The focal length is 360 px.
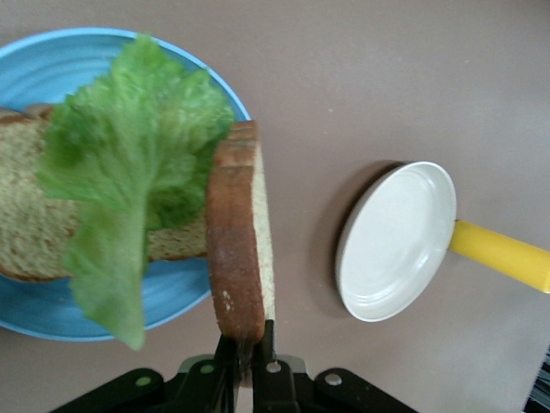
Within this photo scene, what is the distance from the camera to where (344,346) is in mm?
468

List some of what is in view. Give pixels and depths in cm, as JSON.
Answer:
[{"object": "lettuce", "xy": [130, 163], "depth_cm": 19.2}]

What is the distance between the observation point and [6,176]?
19.0 cm

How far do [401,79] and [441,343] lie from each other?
1.618ft

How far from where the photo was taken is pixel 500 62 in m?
0.462

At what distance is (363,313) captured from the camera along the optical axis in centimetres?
43.2

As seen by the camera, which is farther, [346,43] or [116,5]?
[346,43]

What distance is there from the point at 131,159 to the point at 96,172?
0.021 metres

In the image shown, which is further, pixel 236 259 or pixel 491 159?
pixel 491 159

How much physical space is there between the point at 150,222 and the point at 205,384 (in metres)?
0.119

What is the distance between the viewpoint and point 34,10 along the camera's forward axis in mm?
192

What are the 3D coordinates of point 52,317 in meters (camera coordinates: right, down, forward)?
(-0.145, 0.073, 0.231)

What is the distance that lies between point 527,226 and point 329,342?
510mm

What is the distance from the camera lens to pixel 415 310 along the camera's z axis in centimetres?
54.6

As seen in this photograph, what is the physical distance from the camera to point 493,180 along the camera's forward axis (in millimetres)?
557

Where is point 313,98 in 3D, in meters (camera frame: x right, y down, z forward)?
(0.034, -0.094, 0.314)

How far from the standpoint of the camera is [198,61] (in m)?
0.226

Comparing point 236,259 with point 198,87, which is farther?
point 198,87
